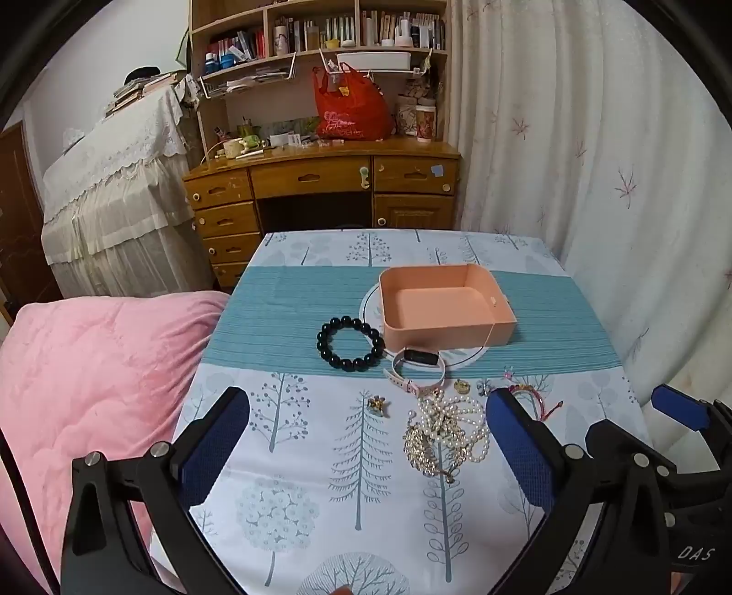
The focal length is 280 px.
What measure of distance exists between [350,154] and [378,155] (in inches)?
4.12

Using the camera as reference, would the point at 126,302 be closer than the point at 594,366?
No

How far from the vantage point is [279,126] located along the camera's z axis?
1.260m

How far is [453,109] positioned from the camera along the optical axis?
0.912 m

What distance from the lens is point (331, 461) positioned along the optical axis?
26.4 cm

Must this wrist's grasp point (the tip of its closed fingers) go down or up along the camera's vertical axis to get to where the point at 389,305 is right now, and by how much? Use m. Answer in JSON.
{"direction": "up", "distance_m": 0.043}

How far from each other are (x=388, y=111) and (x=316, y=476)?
1296 millimetres

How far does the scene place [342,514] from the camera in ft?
0.728

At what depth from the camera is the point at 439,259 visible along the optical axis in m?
0.512

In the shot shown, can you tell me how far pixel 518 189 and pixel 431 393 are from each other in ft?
2.169

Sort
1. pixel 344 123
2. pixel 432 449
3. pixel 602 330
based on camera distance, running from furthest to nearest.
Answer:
pixel 344 123 → pixel 602 330 → pixel 432 449

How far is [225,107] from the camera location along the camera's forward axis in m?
1.119

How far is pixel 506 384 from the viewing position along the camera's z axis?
318mm

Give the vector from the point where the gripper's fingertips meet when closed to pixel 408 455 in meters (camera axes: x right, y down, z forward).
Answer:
(0.046, 0.117, 0.135)

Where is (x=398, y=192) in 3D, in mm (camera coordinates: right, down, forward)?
(134, -466, 1045)

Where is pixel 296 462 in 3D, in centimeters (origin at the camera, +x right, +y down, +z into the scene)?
(-7.2, 16.1, 26.2)

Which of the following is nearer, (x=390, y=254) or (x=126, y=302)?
(x=390, y=254)

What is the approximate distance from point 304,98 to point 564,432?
1.668 m

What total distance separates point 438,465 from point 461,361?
0.464ft

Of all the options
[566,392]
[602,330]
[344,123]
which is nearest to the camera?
[566,392]

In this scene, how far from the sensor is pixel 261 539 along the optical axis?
0.645 ft

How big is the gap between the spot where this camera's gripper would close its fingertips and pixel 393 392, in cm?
20.5

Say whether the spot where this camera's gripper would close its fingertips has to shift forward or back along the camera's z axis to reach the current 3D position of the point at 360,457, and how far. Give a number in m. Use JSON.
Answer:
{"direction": "forward", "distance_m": 0.136}

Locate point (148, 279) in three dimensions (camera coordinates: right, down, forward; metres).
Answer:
(-1.172, -0.166, 1.193)

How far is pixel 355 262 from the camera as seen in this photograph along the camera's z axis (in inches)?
20.18

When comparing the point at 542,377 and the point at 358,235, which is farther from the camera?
the point at 358,235

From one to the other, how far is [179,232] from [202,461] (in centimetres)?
139.9
